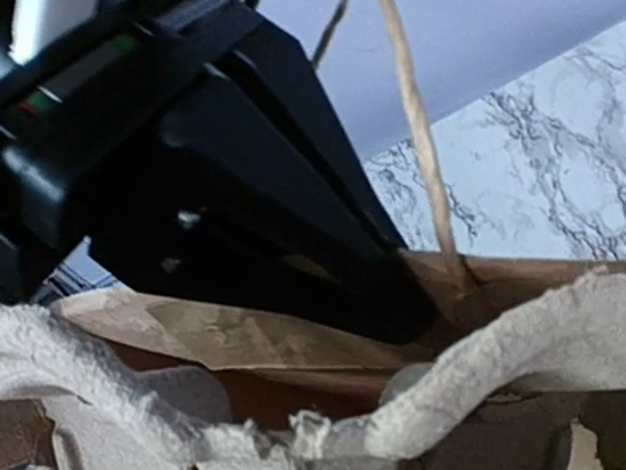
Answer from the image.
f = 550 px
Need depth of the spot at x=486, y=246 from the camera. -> 529 millimeters
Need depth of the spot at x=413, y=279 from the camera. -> 129 millimeters
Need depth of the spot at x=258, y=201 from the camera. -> 108 millimeters
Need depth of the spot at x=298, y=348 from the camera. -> 168 millimeters
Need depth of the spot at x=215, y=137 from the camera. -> 102 millimeters
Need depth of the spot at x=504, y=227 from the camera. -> 531 millimeters
